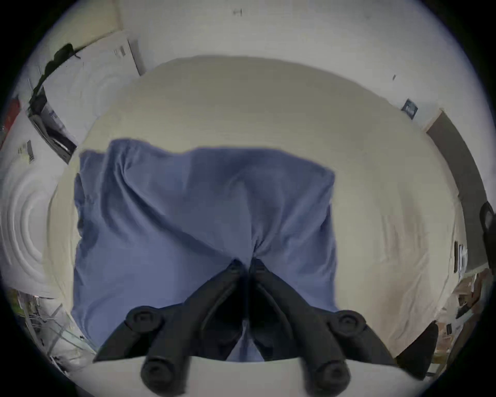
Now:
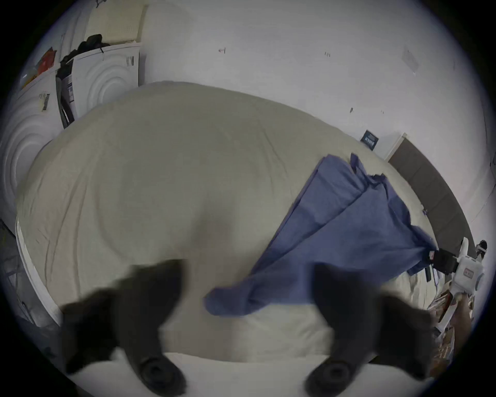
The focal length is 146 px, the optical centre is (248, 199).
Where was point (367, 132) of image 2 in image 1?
[408, 101]
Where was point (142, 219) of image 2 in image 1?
hidden
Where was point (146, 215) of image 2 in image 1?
hidden
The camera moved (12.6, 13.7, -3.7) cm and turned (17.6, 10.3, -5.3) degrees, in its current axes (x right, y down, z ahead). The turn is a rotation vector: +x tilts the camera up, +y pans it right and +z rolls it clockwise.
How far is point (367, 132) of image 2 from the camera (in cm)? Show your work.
In image 1: (408, 101)
Lens distortion: too large to triangulate
Estimated depth ≈ 85.9 cm
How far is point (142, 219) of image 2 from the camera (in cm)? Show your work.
In image 1: hidden, so can't triangulate
Estimated depth ≈ 15.7 cm
